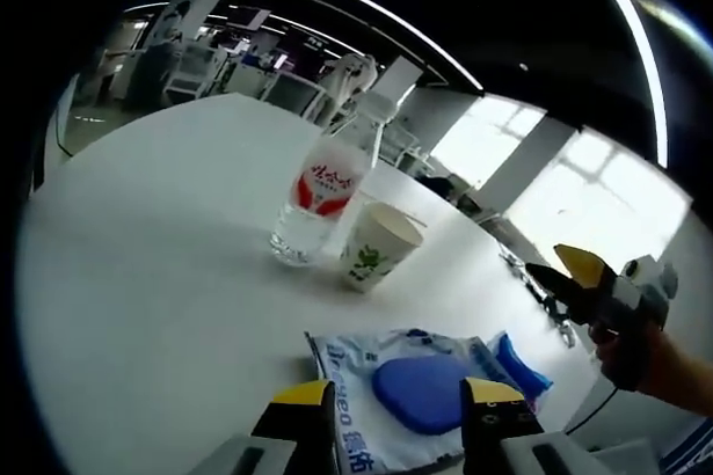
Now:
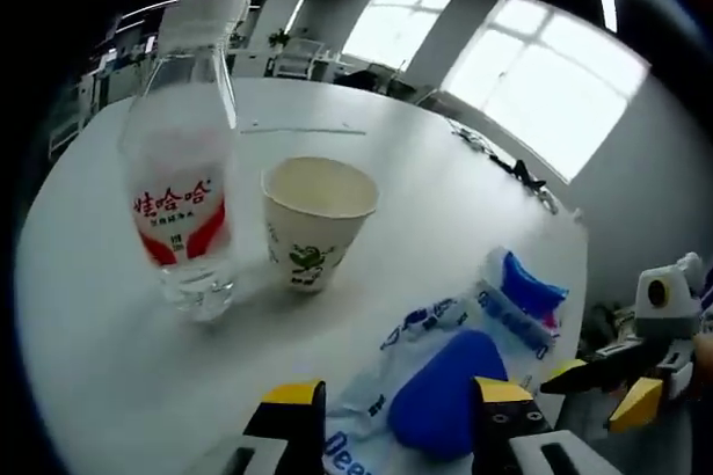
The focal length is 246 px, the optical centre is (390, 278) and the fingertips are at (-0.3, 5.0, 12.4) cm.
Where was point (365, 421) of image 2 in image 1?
[360, 358]
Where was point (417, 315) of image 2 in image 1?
[420, 332]
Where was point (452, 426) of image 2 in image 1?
[423, 409]
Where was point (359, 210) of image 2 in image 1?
[413, 241]
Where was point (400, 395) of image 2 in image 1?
[389, 363]
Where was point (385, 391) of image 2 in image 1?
[380, 355]
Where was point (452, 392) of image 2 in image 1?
[426, 383]
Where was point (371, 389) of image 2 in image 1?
[372, 347]
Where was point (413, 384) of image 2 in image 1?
[400, 361]
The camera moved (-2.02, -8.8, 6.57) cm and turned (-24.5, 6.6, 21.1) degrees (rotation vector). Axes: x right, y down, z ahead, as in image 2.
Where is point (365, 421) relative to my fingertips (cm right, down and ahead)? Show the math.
In image 1: (360, 358)
Lens distortion: too large to triangulate
Estimated depth: about 12.0 cm
Right of the camera: about -1.4 cm
Down from the camera: about 7.9 cm
Offset = (right, down, depth) - fingertips = (-1.4, 7.9, 12.0) - (-0.3, 5.0, 12.4) = (-1.1, 2.9, -0.4) cm
Would closing now pinch that exact spot? no
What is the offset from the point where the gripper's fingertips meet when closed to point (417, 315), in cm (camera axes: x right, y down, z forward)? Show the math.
In image 1: (420, 332)
Lens distortion: small
Corrected for the turn = (420, 332) rotated by (24.5, -6.6, -21.1) degrees = (390, 218)
Parallax in y = 218 - 315 = -97 px
Pixels from centre = 218 - 278 = -60 px
Depth = (focal length * move down - pixels from centre * move ahead) / parallax = (246 * (-8.8) - (-60) * 6.57) / (-97) = (-2164.8 - (-394.2)) / (-97) = -1770.6 / (-97) = 18.3 cm
Right of the camera = (x - centre x) * depth / focal length = (417 - 390) * 18.3 / 246 = 2.0 cm
Down from the camera = (y - centre y) * depth / focal length = (315 - 278) * 18.3 / 246 = 2.8 cm
Offset = (right, down, depth) - fingertips = (2.0, 2.8, 18.3) - (-0.3, 5.0, 12.4) = (2.3, -2.2, 5.9) cm
Would closing now pinch that exact spot? no
